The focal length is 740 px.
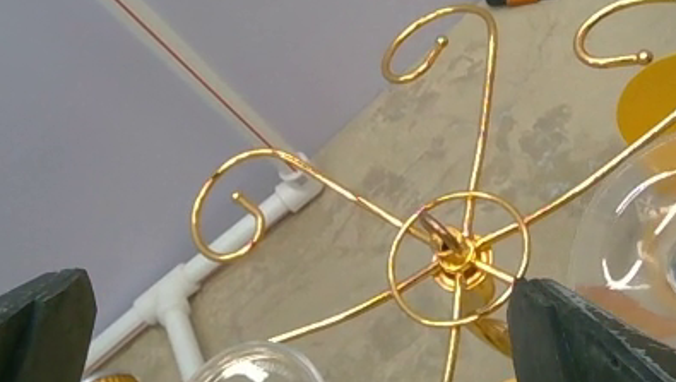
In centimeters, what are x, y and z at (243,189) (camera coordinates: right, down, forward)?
(-9.8, -0.3, 77.0)

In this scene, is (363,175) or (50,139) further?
(363,175)

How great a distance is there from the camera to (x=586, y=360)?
10.2cm

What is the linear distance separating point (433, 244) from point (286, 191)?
1.597 feet

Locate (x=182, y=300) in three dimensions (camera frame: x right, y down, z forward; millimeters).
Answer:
(-161, 112, 766)

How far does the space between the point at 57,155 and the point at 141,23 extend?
17.0 cm

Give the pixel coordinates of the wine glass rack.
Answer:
[457,250]

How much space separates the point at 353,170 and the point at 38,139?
12.08 inches

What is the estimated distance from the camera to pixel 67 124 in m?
0.650

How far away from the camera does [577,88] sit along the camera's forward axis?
0.682 meters

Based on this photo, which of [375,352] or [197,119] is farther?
[197,119]

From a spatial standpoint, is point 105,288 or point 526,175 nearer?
point 526,175

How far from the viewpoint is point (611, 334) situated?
0.102m

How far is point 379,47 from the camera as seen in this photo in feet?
2.535

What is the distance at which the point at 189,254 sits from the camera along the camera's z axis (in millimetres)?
798

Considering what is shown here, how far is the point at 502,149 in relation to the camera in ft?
2.255

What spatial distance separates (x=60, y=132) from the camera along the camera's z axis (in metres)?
0.650

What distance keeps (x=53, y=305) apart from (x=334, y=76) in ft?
2.163
